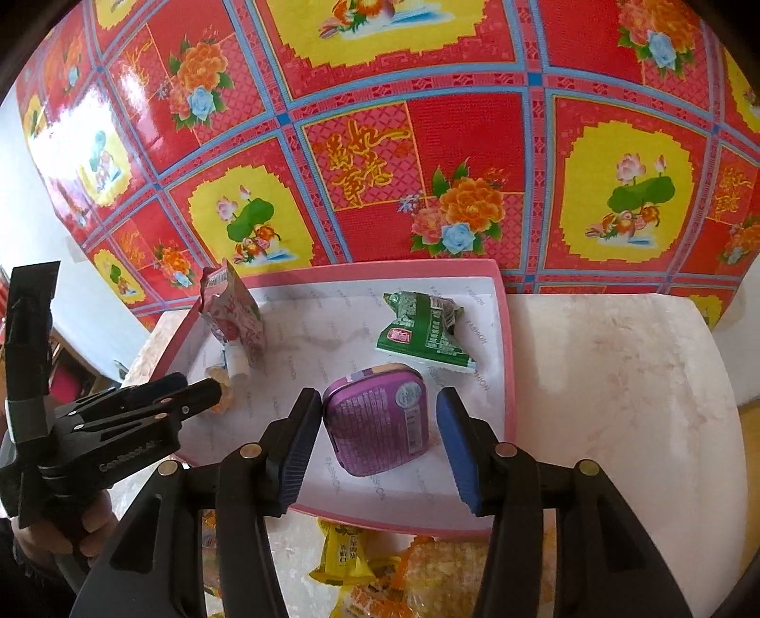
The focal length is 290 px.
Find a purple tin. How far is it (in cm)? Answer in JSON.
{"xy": [378, 421], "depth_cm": 11.9}
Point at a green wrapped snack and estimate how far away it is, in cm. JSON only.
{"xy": [423, 328], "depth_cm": 15.9}
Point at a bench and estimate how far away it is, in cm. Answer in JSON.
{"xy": [618, 404], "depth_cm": 12.8}
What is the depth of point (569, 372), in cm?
15.5
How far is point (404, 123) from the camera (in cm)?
13.8
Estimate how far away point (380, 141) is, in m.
0.15
